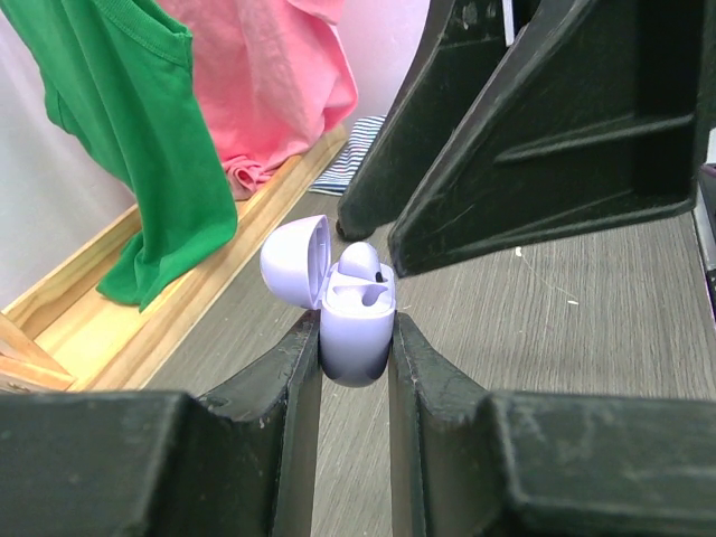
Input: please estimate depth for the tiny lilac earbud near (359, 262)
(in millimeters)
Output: 134 mm
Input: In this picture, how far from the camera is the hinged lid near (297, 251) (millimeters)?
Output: 118 mm
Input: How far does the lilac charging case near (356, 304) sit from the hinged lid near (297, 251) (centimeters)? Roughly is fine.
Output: 2 cm
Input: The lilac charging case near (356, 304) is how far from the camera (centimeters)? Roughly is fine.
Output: 12 cm
